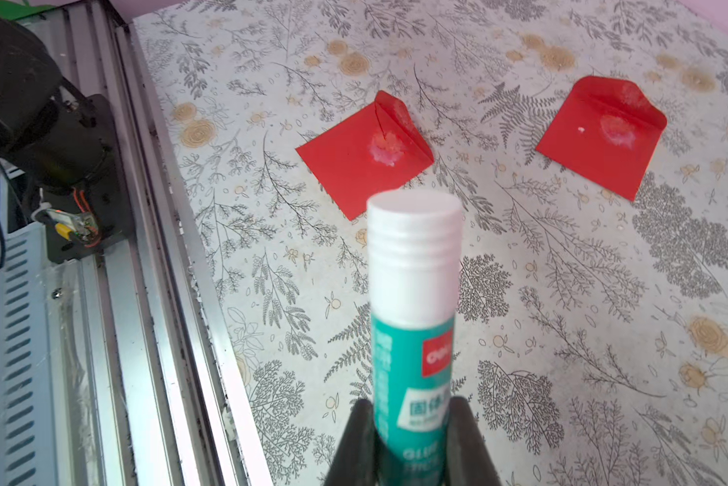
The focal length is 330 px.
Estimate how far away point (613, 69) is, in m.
0.413
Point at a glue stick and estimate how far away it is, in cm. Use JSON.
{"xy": [412, 300], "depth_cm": 6.6}
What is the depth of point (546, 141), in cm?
36.2
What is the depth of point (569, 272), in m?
0.294
